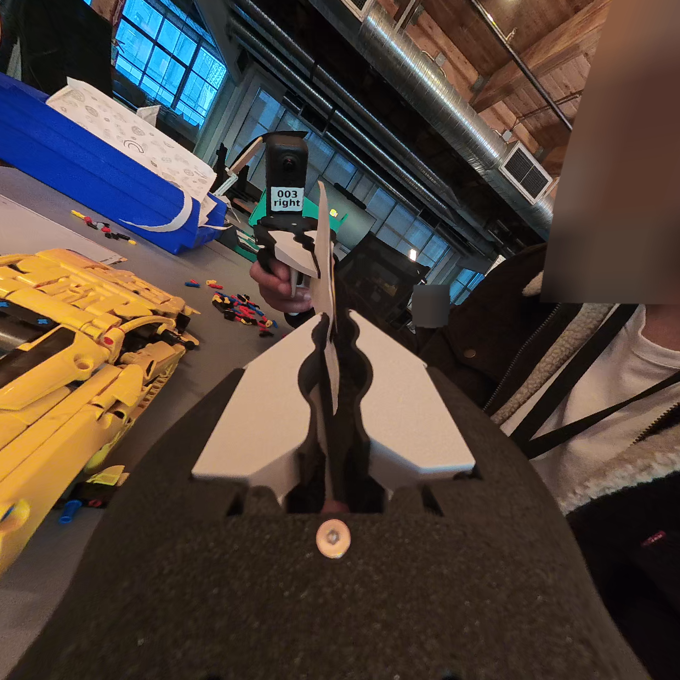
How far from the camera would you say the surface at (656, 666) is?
0.16 metres
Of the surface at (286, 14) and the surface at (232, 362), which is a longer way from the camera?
the surface at (286, 14)
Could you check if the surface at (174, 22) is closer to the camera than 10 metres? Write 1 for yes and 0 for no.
1
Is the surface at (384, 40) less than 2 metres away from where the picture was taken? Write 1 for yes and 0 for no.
0
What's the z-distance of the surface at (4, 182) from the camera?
0.36 metres
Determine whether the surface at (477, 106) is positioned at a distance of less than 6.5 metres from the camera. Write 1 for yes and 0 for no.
1
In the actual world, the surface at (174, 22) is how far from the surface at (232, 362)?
7.58 metres
